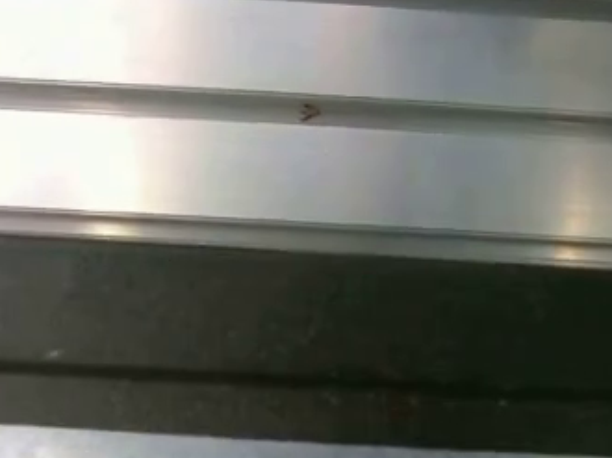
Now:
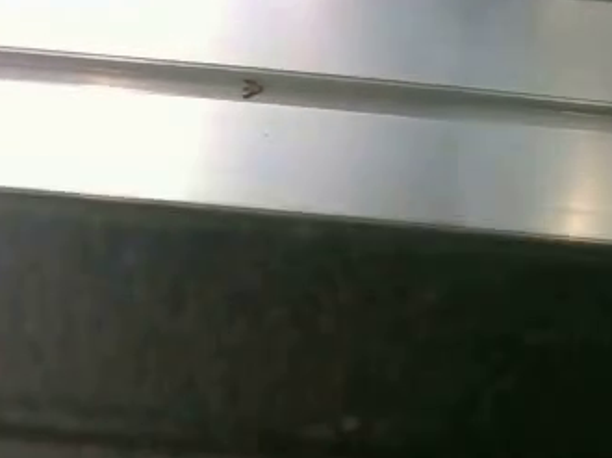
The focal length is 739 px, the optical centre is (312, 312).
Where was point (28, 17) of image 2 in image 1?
[107, 53]
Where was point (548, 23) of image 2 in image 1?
[575, 44]
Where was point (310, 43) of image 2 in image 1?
[360, 69]
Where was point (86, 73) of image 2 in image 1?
[159, 101]
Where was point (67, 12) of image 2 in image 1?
[141, 47]
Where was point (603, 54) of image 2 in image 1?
out of view
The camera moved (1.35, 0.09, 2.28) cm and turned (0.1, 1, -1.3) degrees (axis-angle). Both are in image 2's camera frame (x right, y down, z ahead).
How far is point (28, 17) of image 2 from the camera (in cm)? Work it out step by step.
Match in image 1: (107, 53)
Lens distortion: small
With the camera's turn undone = (107, 53) rotated by (-0.1, -1, 1.3) degrees = (99, 48)
Parallax in x = 99 - 28 = 71 px
Pixels from centre = 99 - 312 = -213 px
Depth = (focal length · move right - pixels from centre · move ahead) / parallax = (739 · 1.35 - (-213) · 2.28) / 71 = (997.65 - (-485.64)) / 71 = 1483.29 / 71 = 20.9 cm
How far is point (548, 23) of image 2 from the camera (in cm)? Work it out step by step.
Match in image 1: (575, 44)
Lens distortion: small
With the camera's turn undone = (575, 44) rotated by (-0.1, -1, 1.3) degrees = (566, 53)
Parallax in y = 53 - 23 = 30 px
Pixels from centre = 53 - 312 = -259 px
Depth = (focal length · move down - pixels from centre · move ahead) / parallax = (739 · 0.09 - (-259) · 2.28) / 30 = (66.51 - (-590.52)) / 30 = 657.03 / 30 = 21.9 cm
